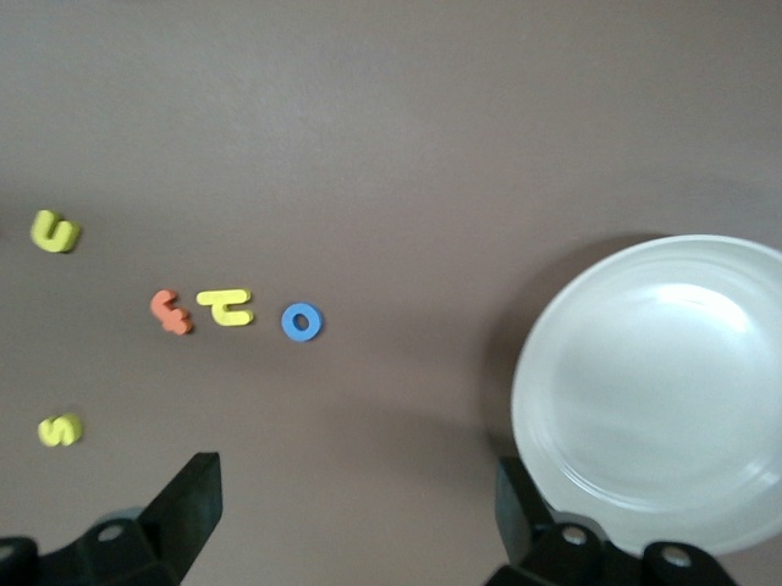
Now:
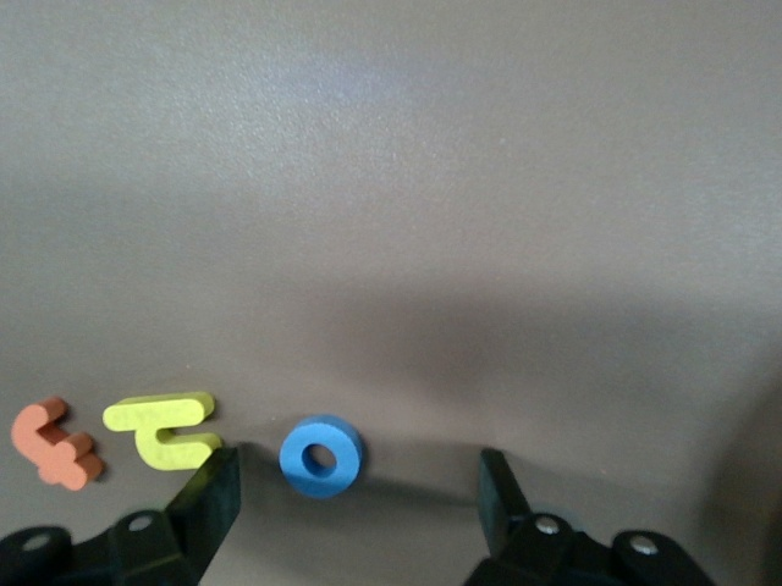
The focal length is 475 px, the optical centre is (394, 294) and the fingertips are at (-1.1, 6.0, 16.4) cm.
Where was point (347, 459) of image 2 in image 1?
[314, 322]
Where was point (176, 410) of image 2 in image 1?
[233, 295]
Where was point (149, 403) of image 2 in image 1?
[220, 291]
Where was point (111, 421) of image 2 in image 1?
[200, 300]
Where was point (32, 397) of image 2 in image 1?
[161, 287]
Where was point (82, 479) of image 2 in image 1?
[184, 329]
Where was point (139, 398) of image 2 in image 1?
[215, 289]
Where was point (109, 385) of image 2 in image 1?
[199, 281]
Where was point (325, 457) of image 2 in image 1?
[303, 321]
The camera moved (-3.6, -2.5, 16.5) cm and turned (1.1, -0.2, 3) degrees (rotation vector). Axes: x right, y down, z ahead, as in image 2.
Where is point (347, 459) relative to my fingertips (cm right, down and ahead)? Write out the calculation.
Same point in image 1: (314, 322)
Lens distortion: small
With the camera's turn undone = (314, 322) rotated by (-1.1, 0.2, -3) degrees = (317, 335)
Parallax in y = 335 - 459 = -124 px
Pixels from centre = 335 - 294 = 41 px
Depth = (focal length × move down - pixels from centre × move ahead) / parallax = (475 × (-2.5) - 41 × 16.5) / (-124) = (-1187.5 - 676.5) / (-124) = -1864 / (-124) = 15.0 cm
Right of the camera = (x - centre x) × depth / focal length = (347 - 394) × 15.0 / 475 = -1.5 cm
Down from the camera = (y - centre y) × depth / focal length = (459 - 294) × 15.0 / 475 = 5.2 cm
Offset = (right, down, depth) - fingertips = (-1.5, 5.2, 15.0) - (-1.1, 6.0, 16.4) = (-0.4, -0.8, -1.4) cm
Would the fingertips close on that exact spot? yes
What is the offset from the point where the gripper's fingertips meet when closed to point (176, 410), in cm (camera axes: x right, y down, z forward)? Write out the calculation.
Same point in image 1: (233, 295)
Lens distortion: small
With the camera's turn undone = (233, 295) rotated by (-1.1, 0.2, -3) degrees = (235, 312)
Parallax in y = 312 - 410 = -98 px
Pixels from centre = 312 - 294 = 18 px
Depth = (focal length × move down - pixels from centre × move ahead) / parallax = (475 × (-2.5) - 18 × 16.5) / (-98) = (-1187.5 - 297) / (-98) = -1484.5 / (-98) = 15.1 cm
Right of the camera = (x - centre x) × depth / focal length = (176 - 394) × 15.1 / 475 = -6.9 cm
Down from the camera = (y - centre y) × depth / focal length = (410 - 294) × 15.1 / 475 = 3.7 cm
Offset = (right, down, depth) - fingertips = (-6.9, 3.7, 15.1) - (-1.1, 6.0, 16.4) = (-5.8, -2.3, -1.3) cm
Would the fingertips close on that exact spot? no
